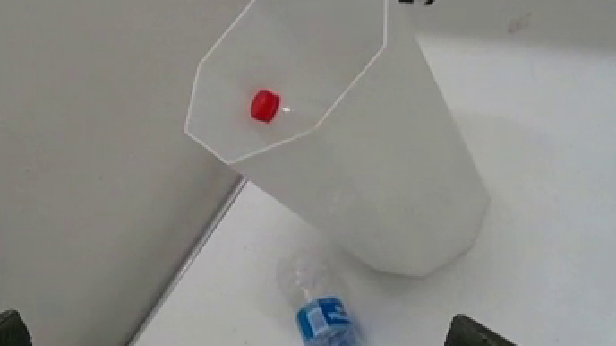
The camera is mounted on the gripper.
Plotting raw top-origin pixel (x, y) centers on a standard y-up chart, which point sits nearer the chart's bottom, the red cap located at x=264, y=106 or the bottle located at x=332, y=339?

the red cap

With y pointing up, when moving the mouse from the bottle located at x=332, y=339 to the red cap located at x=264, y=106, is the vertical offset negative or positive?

positive

